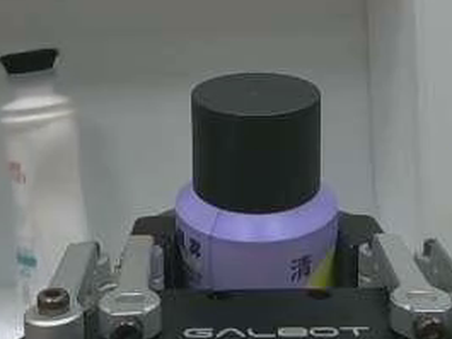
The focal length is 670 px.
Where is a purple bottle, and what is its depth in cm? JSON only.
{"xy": [256, 217], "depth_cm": 17.4}
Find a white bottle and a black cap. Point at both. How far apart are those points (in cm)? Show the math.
White bottle: at (40, 123), depth ≈ 34.6 cm
Black cap: at (21, 63), depth ≈ 34.8 cm
Offset across the image ≈ 3.3 cm
Depth offset = 34.8 - 34.6 = 0.2 cm
Total distance = √(offset across the image² + depth offset²) = √(3.3² + 0.2²) = 3.3 cm
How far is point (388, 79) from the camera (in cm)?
38.1
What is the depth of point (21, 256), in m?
0.35
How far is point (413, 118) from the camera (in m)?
0.32
